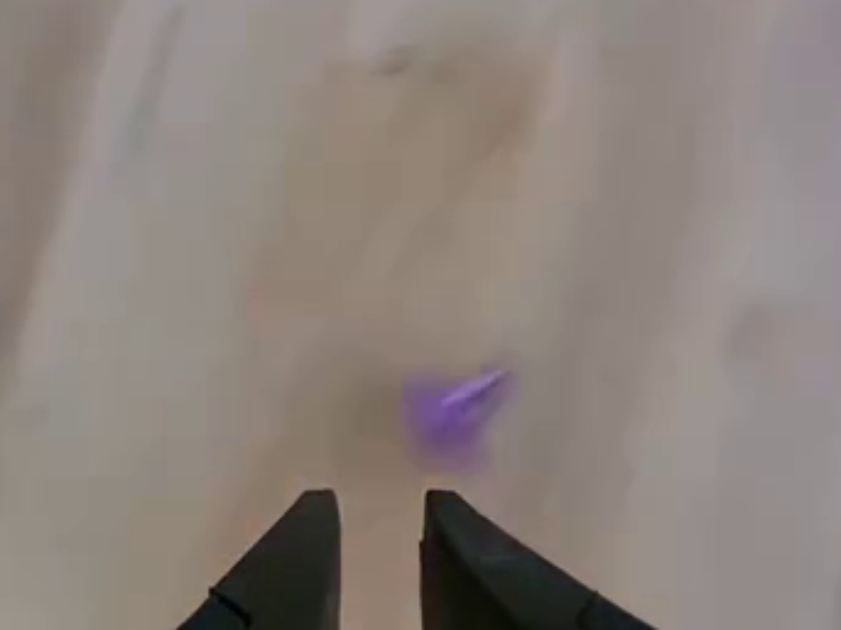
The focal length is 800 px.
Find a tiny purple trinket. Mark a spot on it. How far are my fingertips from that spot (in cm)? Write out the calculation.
Where the fingertips would meet: pixel (396, 539), depth ≈ 10.9 cm
Tiny purple trinket: pixel (452, 405), depth ≈ 16.1 cm
Ahead = object depth − fingertip depth = 16.1 − 10.9 = 5.2 cm
Right of the fingertips ≈ 1.7 cm
Down from the fingertips ≈ -1.8 cm
Straight-line distance = √(ahead² + right² + down²) = √(5.2² + 1.7² + (-1.8)²) = 5.8 cm
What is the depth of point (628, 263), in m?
0.162
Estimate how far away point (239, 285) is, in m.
0.162
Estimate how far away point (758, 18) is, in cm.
16.4
